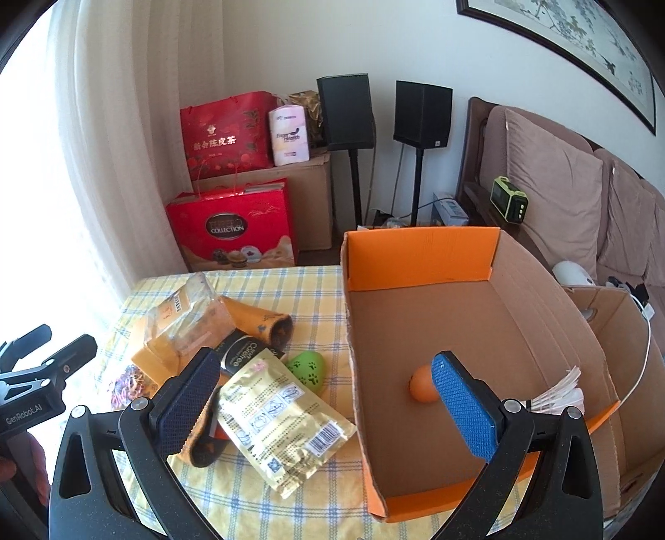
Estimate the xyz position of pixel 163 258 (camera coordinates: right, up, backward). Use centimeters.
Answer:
(-38.0, 4.1, -51.1)

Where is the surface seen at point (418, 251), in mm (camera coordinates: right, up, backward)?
(123, 33, -326)

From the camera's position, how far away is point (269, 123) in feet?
1.852

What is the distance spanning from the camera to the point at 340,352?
286mm

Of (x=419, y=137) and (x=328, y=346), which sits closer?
(x=328, y=346)

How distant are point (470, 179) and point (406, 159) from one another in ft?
0.881

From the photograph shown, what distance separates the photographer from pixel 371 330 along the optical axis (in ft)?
0.996

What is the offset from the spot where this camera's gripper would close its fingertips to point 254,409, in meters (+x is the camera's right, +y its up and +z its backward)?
(-0.065, -0.082, -0.070)

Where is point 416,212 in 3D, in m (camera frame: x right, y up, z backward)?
(0.346, 0.243, -0.920)

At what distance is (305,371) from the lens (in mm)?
241

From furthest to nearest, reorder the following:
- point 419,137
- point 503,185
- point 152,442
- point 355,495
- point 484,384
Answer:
1. point 419,137
2. point 503,185
3. point 355,495
4. point 484,384
5. point 152,442

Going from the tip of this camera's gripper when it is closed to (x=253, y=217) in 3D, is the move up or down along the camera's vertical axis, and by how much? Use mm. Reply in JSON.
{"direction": "up", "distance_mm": 177}

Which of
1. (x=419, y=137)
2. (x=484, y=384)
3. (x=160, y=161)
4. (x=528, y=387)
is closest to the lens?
(x=484, y=384)

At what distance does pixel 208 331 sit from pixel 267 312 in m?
0.076

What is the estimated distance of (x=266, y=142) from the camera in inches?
22.51

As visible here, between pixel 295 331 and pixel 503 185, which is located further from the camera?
pixel 503 185

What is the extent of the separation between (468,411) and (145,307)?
462 millimetres

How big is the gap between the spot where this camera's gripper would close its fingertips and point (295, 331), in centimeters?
19.1

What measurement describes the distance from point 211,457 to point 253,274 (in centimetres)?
28.5

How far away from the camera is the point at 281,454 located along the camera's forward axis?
16.8 cm

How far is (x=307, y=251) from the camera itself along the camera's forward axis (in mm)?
757

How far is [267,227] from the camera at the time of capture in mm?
601

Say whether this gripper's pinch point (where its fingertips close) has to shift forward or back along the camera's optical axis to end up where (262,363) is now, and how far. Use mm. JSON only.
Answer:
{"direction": "forward", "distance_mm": 105}

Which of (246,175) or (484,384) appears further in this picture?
(246,175)

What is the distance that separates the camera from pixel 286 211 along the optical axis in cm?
57.7

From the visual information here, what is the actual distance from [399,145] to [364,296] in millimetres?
744

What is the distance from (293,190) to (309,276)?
33.0 centimetres
